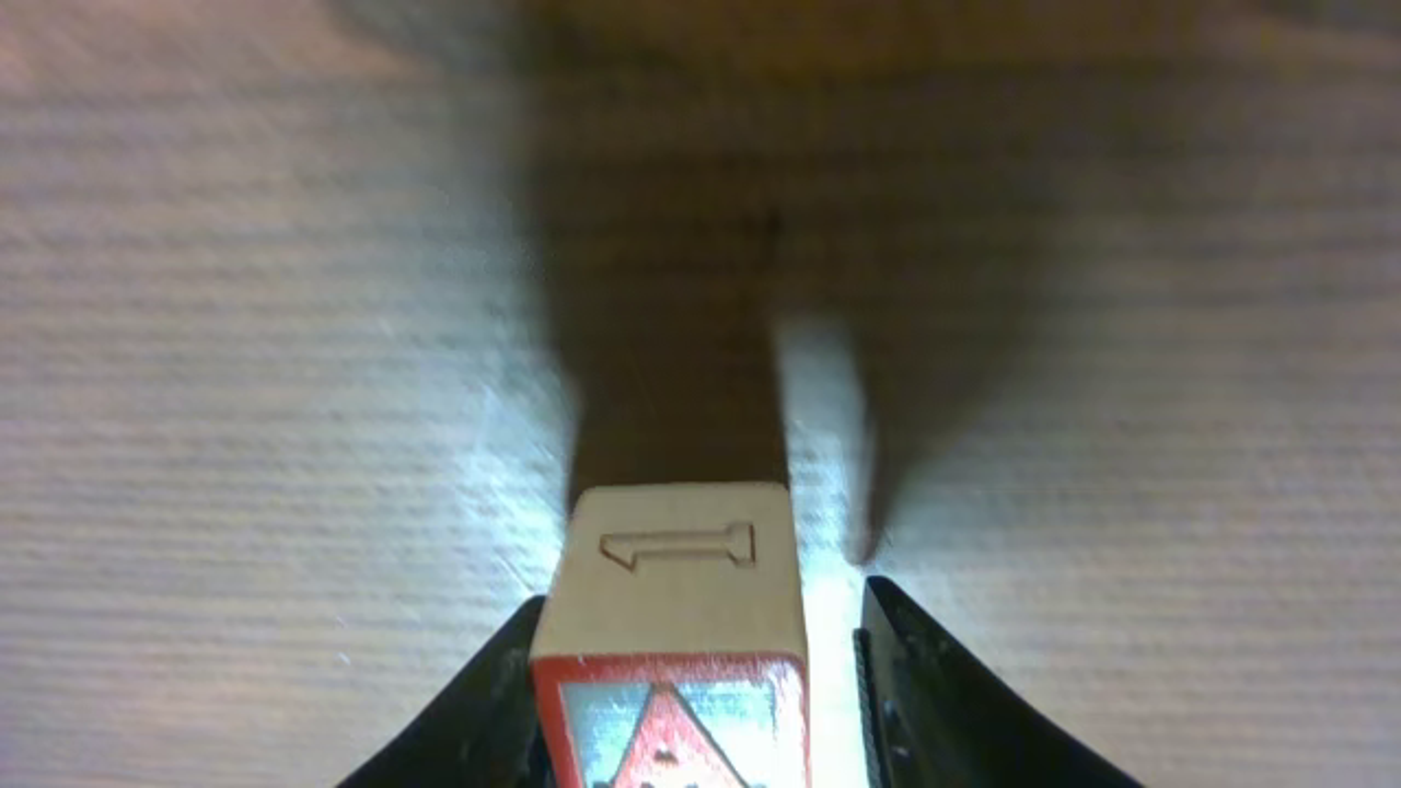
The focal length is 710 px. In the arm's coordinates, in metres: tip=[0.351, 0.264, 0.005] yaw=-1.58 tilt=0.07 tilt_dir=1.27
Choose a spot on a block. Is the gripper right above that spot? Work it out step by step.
Block: at (668, 649)
Spot straight below the gripper: (691, 651)
Offset right in the picture ≈ -0.001 m
Offset up in the picture ≈ 0.012 m
Picture right, in the arm's axes = (cos(yaw), sin(yaw)) = (cos(-1.58), sin(-1.58)) = (-0.009, -1.000)
Picture up, in the arm's axes = (-sin(yaw), cos(yaw)) = (1.000, -0.009)
Move = offset right × picture right + offset up × picture up = -0.001 × (-0.009, -1.000) + 0.012 × (1.000, -0.009) = (0.012, 0.001) m
Goal = tip + move = (0.351, 0.264) + (0.012, 0.001) = (0.363, 0.265) m
Distance to move = √(0.012² + 0.001²) = 0.012 m
Lined up (within 0.02 m)? 0.012 < 0.02, so yes
